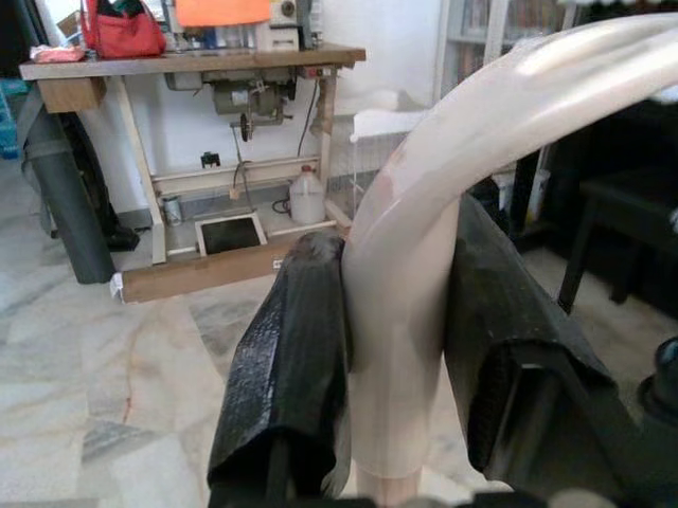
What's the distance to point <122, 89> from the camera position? 1.355 m
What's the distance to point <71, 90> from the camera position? 1.158 m
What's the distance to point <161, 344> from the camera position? 1.205 m
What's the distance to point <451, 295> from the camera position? 0.071 m
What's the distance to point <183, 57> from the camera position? 1.247 m
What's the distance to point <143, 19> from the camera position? 1.216 m
